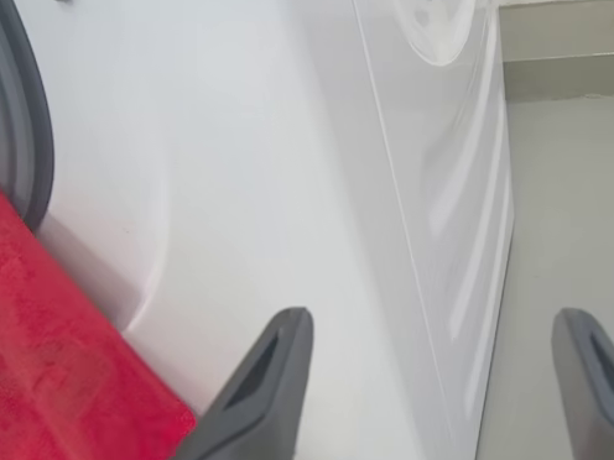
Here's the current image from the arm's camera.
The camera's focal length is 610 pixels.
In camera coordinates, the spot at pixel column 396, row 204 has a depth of 0.281 m.
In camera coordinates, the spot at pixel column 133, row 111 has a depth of 0.252 m.
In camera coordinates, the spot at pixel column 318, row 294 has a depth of 0.267 m.
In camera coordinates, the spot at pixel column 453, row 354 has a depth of 0.395 m.
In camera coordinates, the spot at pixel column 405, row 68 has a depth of 0.285 m.
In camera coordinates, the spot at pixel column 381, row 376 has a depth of 0.290 m.
